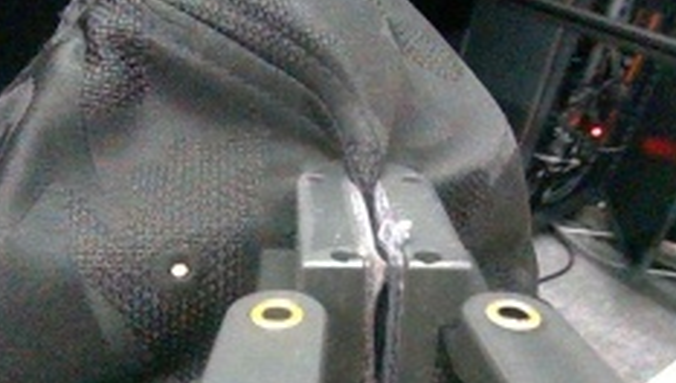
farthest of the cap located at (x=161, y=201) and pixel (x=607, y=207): pixel (x=607, y=207)
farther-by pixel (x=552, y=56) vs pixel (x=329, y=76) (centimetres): 135
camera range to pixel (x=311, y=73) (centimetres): 13
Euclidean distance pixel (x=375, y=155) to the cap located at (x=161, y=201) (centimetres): 4
